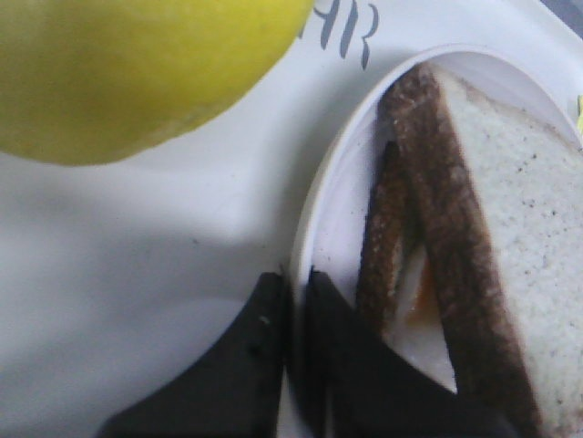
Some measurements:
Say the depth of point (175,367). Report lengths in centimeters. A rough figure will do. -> 12
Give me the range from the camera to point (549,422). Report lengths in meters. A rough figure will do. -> 0.11
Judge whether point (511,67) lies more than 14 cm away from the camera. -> Yes
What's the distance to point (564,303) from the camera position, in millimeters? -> 136
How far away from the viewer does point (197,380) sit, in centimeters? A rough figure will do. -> 7
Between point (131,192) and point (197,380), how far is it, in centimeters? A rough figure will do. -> 6
